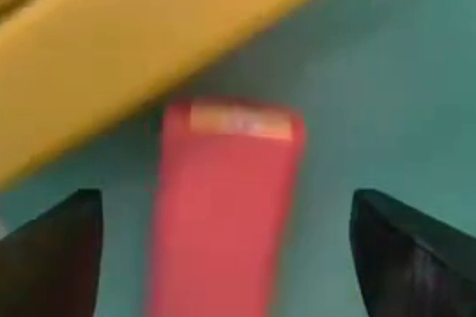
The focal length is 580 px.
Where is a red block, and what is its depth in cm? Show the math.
Position in the image: (222, 273)
Opposite edges: (151, 262), (274, 275)
Size in pixels = √((274 - 151)² + (275 - 262)²) = 124 px
Actual size ≈ 2.4 cm
Distance = focal length × actual size / size in pixels = 580 × 2.4 / 124 = 11.2 cm
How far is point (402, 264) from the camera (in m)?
0.09
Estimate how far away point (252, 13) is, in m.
0.09
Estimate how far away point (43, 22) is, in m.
0.09
